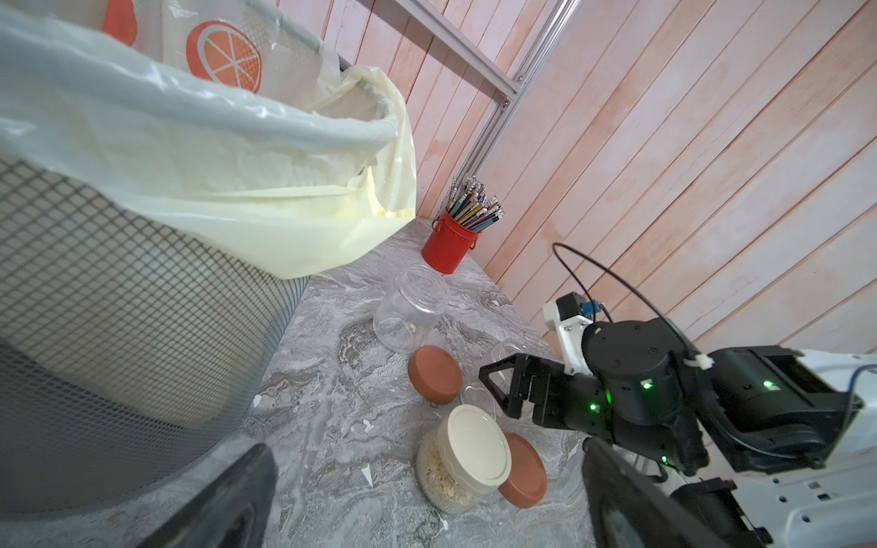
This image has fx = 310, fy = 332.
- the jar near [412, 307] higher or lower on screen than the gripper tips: Higher
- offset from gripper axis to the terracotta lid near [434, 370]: Right: 0.2 in, down: 8.4 in
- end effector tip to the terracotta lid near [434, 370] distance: 13.5 in
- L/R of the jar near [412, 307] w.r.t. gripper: Left
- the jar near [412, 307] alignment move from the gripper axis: Left: 0.9 in, down: 4.6 in
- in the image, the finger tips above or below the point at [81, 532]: Above
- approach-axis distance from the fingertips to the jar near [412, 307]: 10.7 in
